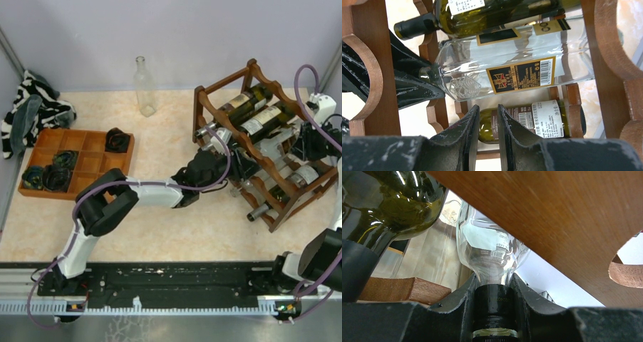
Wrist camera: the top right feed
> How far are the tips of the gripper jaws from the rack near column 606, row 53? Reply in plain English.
The rack near column 606, row 53 is 0.104 meters away.
